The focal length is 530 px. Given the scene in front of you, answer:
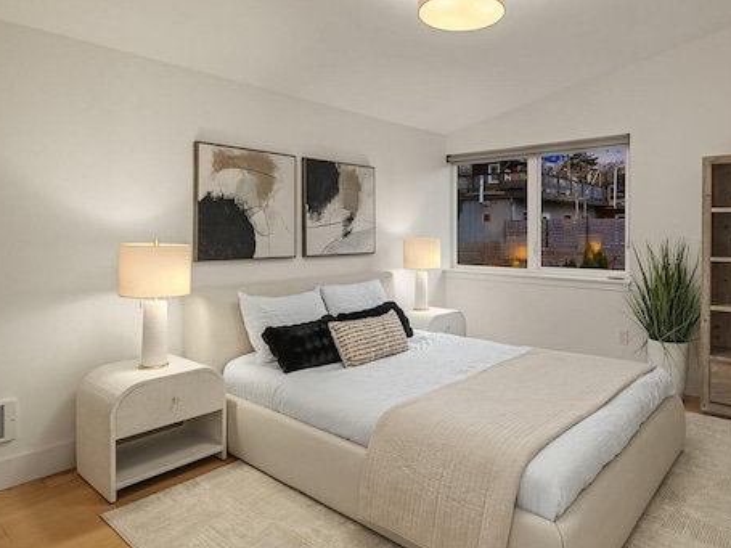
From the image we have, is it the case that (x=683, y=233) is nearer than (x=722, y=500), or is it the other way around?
(x=722, y=500)

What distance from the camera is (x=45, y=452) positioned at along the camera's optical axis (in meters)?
2.89

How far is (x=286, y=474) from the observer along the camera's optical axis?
103 inches

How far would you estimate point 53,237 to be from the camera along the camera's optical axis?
2.87 m

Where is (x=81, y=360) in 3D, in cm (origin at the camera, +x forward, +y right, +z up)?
(299, -151, -46)

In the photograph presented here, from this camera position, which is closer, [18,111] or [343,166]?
[18,111]

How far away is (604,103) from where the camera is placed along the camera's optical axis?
161 inches

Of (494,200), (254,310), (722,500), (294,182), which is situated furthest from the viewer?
(494,200)

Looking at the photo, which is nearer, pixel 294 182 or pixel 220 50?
pixel 220 50

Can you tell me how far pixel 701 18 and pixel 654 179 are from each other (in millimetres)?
1114

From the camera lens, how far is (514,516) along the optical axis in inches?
66.6

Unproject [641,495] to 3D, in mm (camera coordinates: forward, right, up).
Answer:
(2115, 1165, -934)

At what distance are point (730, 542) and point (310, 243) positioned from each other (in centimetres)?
306

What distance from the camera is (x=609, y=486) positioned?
1850 millimetres

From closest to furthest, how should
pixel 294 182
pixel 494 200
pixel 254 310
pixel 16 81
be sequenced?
1. pixel 16 81
2. pixel 254 310
3. pixel 294 182
4. pixel 494 200

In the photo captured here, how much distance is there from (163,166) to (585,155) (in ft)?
11.0

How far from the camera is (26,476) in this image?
9.28 feet

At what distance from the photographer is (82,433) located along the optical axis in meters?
2.80

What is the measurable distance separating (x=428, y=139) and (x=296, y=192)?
5.71 feet

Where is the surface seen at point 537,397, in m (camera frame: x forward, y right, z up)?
(2.30, 0.78, -0.56)

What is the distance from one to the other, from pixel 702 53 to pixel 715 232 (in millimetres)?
1277

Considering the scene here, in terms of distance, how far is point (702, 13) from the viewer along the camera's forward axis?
3182 mm

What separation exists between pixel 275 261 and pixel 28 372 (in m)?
1.57
